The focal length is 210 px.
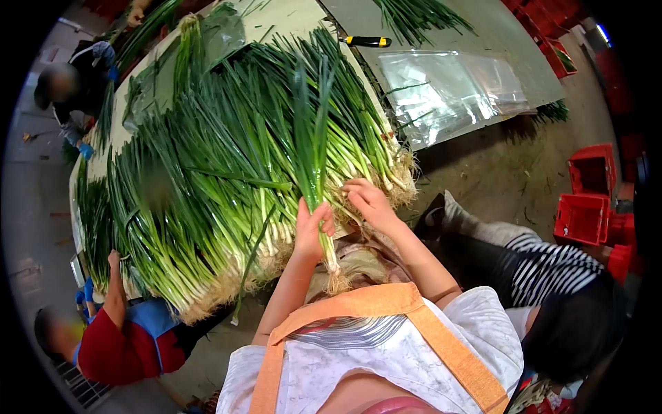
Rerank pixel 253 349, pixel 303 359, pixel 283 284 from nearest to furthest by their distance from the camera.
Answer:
1. pixel 303 359
2. pixel 253 349
3. pixel 283 284

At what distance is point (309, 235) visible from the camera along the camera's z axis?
374 millimetres

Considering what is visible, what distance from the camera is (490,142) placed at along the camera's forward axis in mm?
1229

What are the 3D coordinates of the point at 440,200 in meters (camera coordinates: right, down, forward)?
(0.752, -0.029, 1.254)

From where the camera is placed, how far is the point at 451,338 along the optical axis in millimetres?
182

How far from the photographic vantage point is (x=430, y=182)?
129.8cm

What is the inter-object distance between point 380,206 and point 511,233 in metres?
0.438

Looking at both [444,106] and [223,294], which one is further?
[223,294]

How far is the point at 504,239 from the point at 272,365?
628mm

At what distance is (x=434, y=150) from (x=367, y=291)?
158.1 centimetres

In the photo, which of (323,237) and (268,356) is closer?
(268,356)

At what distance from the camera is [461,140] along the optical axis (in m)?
1.198

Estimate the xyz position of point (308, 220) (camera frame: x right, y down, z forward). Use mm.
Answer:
(-31, 27, 381)

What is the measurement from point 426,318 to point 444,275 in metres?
0.180

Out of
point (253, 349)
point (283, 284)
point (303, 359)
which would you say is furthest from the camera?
point (283, 284)

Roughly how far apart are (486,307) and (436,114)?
0.525 meters

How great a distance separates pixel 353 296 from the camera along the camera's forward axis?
0.314 metres

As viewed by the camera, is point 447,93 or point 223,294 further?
point 223,294

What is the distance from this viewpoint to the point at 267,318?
0.377m

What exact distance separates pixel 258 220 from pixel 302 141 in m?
0.226

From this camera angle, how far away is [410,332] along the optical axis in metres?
0.220

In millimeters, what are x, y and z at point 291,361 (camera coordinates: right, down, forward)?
(-44, 198, 214)

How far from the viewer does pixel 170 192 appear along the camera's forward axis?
1.687ft
